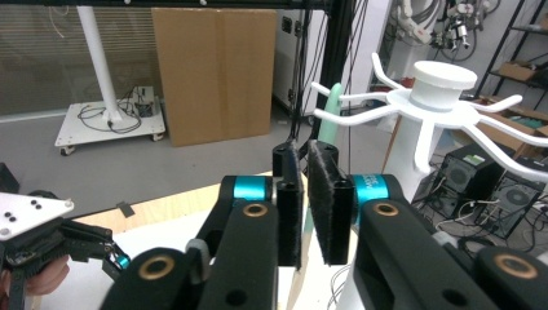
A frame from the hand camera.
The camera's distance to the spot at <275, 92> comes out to 2.50 meters.
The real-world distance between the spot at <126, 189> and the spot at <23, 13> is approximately 1.41 meters.
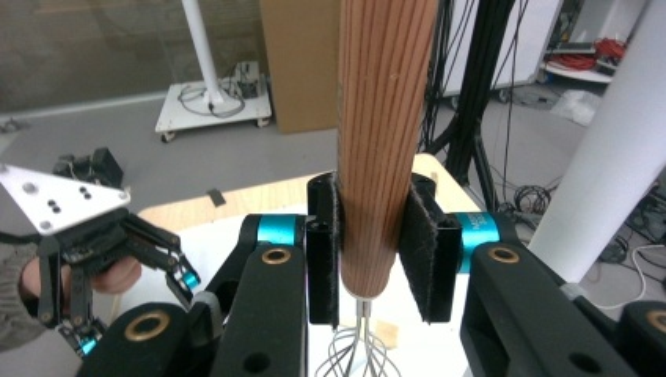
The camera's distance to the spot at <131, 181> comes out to 1.71 meters.
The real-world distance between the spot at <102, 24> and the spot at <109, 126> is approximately 0.62 meters.
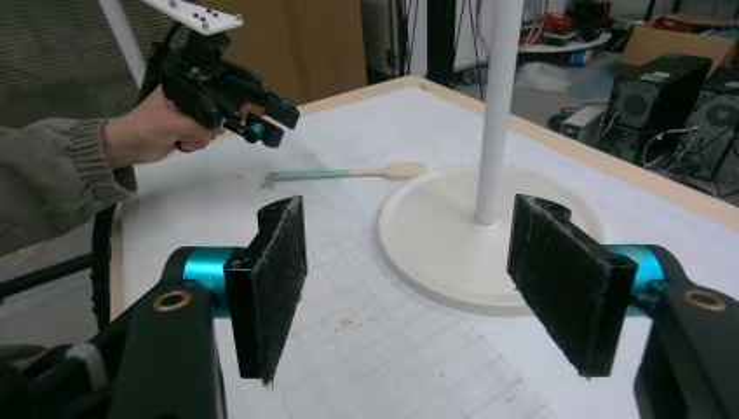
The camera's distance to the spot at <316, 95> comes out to 2.01 meters.
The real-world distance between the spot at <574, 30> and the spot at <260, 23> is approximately 2.11 meters.
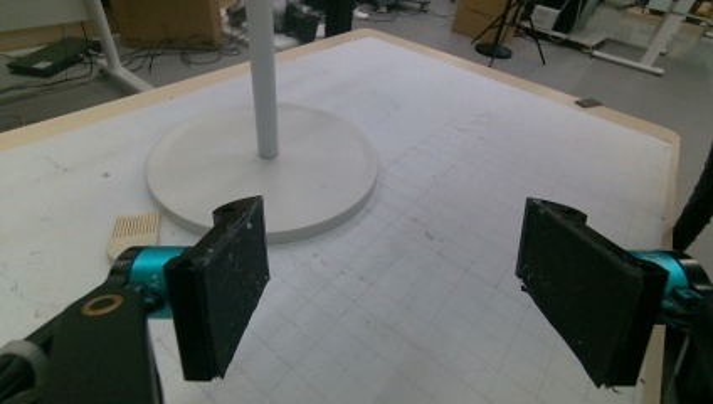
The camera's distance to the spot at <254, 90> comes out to 0.30 meters.
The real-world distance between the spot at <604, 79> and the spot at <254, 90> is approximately 2.92 meters.
